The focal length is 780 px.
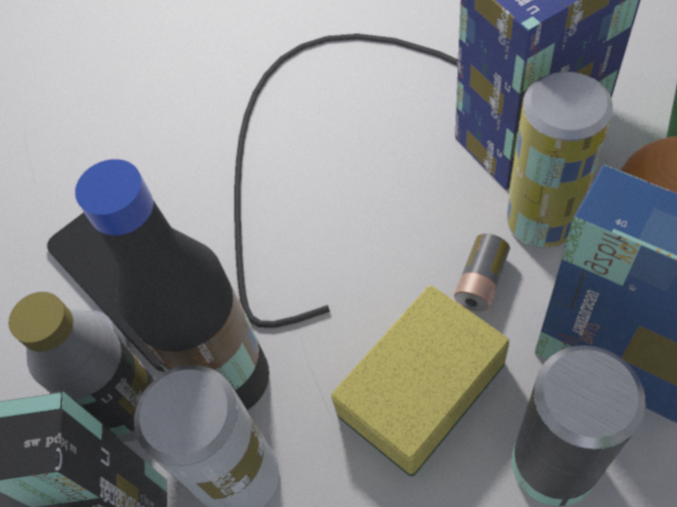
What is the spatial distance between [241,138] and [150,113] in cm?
9.1

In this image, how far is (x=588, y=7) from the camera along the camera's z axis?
0.477m

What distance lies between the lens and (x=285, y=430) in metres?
0.523

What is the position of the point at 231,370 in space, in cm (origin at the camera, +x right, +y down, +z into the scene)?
(-6.5, 7.1, 47.6)

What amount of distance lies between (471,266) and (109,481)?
27.4 cm

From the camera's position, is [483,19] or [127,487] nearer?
[127,487]

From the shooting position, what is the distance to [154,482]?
1.595ft

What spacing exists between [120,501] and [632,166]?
0.388 m

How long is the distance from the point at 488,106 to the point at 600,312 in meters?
0.181

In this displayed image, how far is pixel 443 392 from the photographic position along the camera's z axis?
0.483 meters

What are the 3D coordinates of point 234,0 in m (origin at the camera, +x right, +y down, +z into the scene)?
(-0.097, -0.236, 0.737)

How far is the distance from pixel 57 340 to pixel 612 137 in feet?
1.434

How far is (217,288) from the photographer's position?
1.375 feet

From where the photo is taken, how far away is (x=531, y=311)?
1.796 feet

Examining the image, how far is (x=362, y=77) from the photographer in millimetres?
673

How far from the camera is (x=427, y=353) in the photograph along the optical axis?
49.7 cm

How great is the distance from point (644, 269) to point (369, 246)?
0.240 metres

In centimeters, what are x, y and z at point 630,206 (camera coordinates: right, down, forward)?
(14.4, -2.3, 38.3)

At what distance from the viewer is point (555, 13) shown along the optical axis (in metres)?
0.463
